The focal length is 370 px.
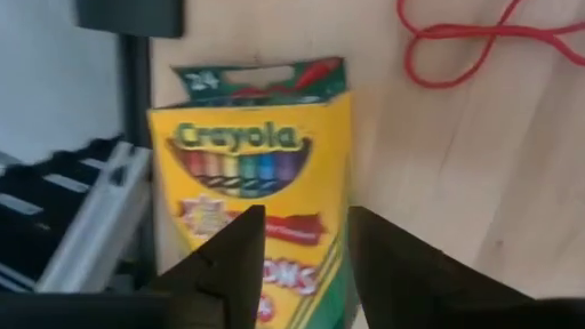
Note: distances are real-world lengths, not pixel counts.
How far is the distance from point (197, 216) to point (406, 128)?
0.090 meters

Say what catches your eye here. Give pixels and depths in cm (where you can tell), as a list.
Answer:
- red rubber band (489, 31)
- Crayola crayon box (298, 198): 13.3 cm

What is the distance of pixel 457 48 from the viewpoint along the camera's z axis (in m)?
0.120

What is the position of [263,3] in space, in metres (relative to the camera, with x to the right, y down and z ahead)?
(-0.011, -0.061, 0.138)

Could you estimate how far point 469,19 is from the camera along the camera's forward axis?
0.380 ft

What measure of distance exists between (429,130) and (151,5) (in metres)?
0.121

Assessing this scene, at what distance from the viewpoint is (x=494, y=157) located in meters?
0.128

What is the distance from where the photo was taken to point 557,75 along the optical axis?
0.113 metres

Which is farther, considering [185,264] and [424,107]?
[424,107]

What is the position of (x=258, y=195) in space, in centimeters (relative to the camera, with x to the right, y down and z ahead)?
(-1.3, 1.2, 13.8)

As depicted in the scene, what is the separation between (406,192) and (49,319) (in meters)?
0.128

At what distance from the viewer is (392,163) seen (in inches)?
5.57

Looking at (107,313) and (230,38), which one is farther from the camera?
(230,38)

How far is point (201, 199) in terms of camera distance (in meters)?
0.148

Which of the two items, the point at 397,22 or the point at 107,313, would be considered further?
the point at 397,22

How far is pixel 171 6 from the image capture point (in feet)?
0.483

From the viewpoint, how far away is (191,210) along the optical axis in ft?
0.502

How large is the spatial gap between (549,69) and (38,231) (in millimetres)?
308
